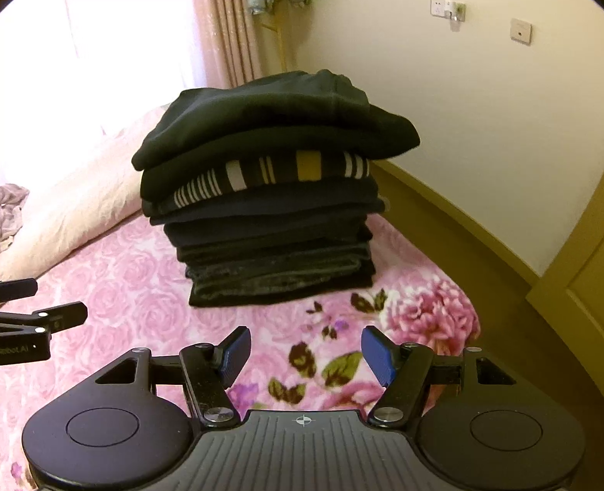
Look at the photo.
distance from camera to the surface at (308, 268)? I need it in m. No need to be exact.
Approx. 0.44 m
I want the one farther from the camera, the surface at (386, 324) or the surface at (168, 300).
The surface at (168, 300)
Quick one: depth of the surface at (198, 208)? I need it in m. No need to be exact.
Approx. 0.34 m
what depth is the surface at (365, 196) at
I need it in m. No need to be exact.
Approx. 0.35 m
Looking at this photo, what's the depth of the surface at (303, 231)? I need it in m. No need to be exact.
Approx. 0.39 m
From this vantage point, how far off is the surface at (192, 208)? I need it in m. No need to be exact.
Approx. 0.34 m
